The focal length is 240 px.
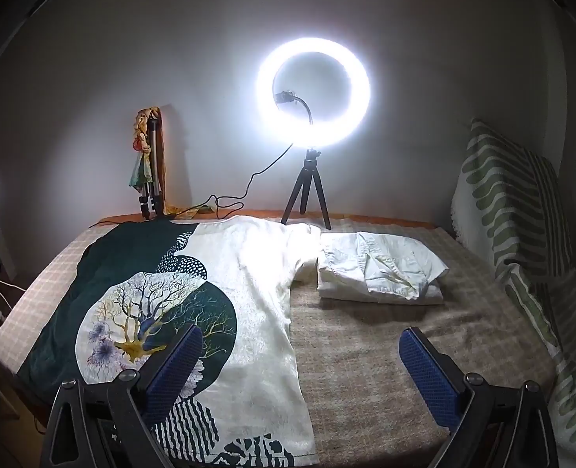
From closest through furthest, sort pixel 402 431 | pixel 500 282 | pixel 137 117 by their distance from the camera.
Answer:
pixel 402 431 → pixel 500 282 → pixel 137 117

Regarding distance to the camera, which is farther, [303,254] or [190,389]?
[303,254]

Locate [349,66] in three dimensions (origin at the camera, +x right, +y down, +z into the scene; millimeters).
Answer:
(123, -352, 405)

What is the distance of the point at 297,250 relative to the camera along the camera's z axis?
1.520ft

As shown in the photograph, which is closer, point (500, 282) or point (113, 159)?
point (500, 282)

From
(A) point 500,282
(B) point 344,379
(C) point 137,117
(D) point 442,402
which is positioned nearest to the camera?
(D) point 442,402

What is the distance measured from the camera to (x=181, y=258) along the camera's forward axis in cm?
46.1

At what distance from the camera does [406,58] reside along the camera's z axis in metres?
0.49

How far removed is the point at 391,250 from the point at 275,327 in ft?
0.93

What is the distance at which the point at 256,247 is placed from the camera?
507 mm

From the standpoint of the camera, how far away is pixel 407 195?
69.6cm

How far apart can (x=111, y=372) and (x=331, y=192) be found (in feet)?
2.20

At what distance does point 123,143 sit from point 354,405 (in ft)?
2.82

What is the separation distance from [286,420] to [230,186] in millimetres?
607

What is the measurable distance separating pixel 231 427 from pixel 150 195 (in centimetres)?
63.5

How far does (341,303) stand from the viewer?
37.0 cm

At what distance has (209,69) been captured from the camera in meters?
0.52

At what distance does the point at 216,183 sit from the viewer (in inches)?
26.57

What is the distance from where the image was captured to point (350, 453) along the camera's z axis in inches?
6.44

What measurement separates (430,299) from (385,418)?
0.24 meters

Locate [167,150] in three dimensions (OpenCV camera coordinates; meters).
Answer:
(-0.353, -0.249, 0.618)

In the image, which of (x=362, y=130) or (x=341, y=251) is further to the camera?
(x=362, y=130)

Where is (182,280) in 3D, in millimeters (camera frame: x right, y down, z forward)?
(-190, 81, 399)
